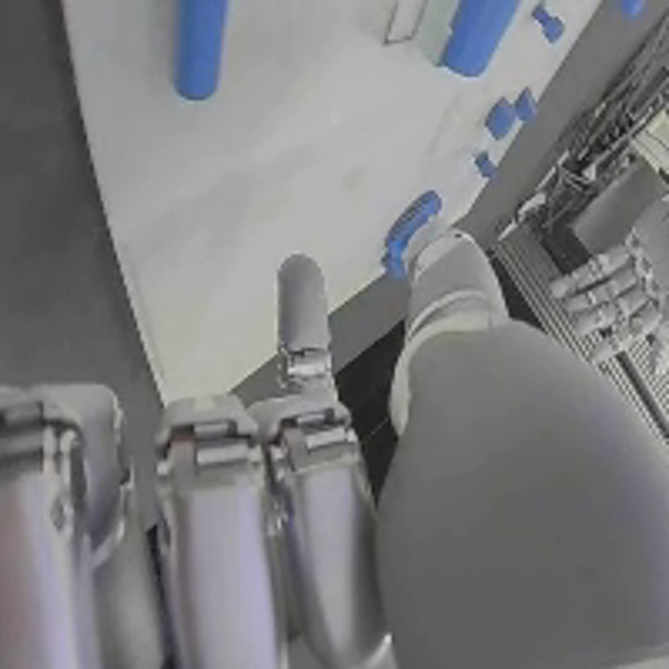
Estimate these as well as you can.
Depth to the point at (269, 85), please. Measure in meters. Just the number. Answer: 0.164
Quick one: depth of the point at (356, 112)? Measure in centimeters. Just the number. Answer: 21.7
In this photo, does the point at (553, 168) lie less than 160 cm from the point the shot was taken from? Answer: yes
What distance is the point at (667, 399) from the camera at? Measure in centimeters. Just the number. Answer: 94.5
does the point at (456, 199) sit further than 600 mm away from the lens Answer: no
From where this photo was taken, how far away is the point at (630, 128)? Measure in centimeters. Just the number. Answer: 66.8
